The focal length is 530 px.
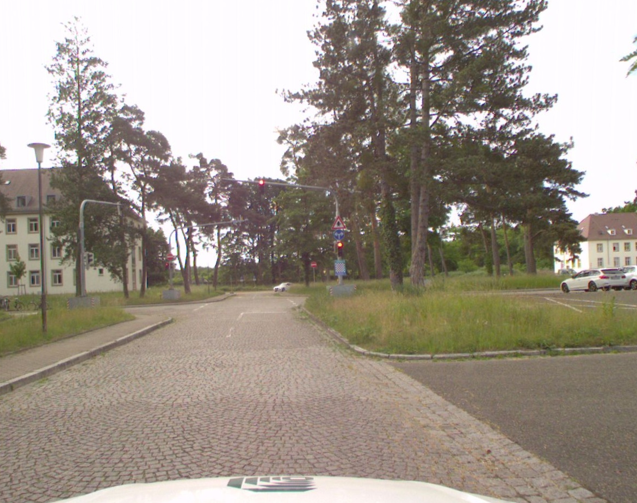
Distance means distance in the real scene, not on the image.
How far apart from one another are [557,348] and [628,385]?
3294 mm

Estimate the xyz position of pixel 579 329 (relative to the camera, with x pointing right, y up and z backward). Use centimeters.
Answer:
(520, -159, -1127)

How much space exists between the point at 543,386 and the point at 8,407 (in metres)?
7.13

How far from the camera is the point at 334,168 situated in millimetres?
31909

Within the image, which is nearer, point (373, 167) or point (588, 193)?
point (373, 167)

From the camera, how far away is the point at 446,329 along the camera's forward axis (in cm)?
1139

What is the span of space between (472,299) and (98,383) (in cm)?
1037

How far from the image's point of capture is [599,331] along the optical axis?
11.0 metres

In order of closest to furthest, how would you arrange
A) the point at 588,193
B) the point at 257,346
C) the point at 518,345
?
the point at 518,345 < the point at 257,346 < the point at 588,193

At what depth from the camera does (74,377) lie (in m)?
8.89

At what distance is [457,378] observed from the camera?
25.9ft

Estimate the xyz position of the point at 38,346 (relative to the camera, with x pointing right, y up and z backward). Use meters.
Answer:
(-7.06, -2.35, -12.49)

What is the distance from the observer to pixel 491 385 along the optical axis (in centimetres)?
729

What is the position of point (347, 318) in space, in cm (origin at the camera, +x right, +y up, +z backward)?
(74, -191, -1518)

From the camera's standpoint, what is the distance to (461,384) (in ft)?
24.6

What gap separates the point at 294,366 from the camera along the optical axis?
9142 millimetres

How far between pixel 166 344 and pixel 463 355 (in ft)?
24.6

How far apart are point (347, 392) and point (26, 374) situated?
579cm

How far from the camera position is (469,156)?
24601 millimetres

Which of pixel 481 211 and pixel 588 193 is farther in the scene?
pixel 588 193

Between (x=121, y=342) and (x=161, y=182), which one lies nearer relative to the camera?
(x=121, y=342)

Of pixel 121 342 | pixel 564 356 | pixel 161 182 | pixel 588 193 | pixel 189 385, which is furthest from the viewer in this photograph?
pixel 588 193

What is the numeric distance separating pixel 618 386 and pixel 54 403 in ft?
23.9
